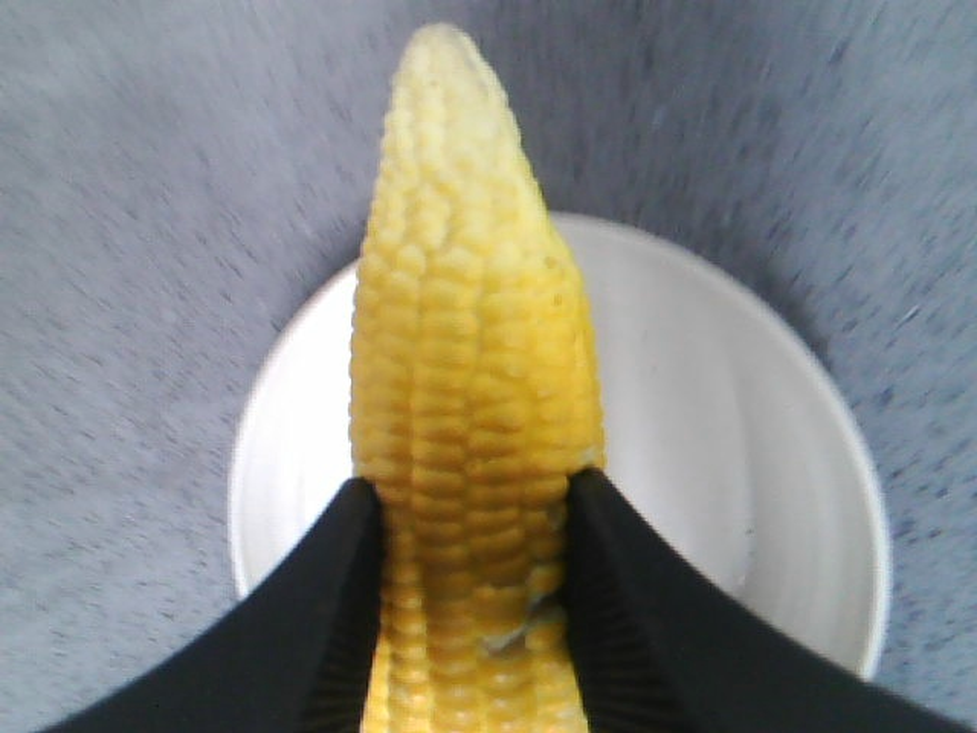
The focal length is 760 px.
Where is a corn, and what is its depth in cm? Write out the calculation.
Position in the image: (477, 405)
Edges: (353, 378), (596, 378)
Span in pixels = 596 - 353 = 243 px
True span: about 3.6 cm
Distance = focal length * true span / span in pixels = 760 * 3.6 / 243 = 11.3 cm
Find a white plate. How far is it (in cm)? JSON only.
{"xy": [738, 451], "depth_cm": 21.6}
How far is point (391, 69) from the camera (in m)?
0.252
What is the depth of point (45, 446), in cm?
29.5
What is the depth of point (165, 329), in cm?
27.9
